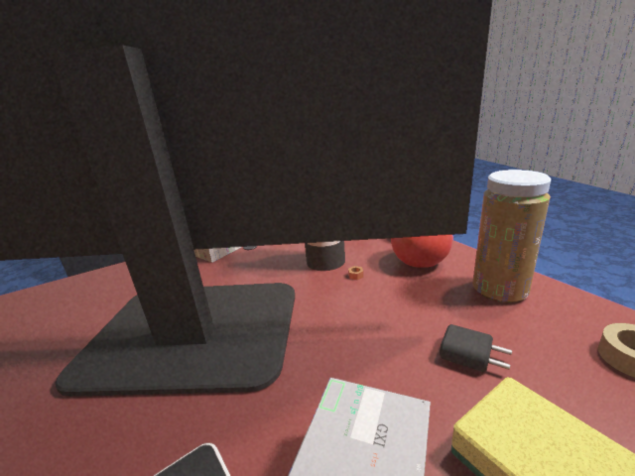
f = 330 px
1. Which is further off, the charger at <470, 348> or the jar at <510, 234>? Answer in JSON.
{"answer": "jar"}
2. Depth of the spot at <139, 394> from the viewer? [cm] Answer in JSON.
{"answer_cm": 29.8}
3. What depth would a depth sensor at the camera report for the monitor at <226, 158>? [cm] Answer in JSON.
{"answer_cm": 28.8}
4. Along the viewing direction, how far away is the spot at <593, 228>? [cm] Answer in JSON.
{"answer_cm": 210.7}
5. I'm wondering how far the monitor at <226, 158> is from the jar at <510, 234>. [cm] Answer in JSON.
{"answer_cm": 29.1}
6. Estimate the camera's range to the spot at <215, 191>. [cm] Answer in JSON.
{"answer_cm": 30.1}
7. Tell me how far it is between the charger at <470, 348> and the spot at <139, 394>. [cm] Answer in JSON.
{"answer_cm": 30.0}
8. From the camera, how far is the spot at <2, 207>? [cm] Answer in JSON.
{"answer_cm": 31.7}
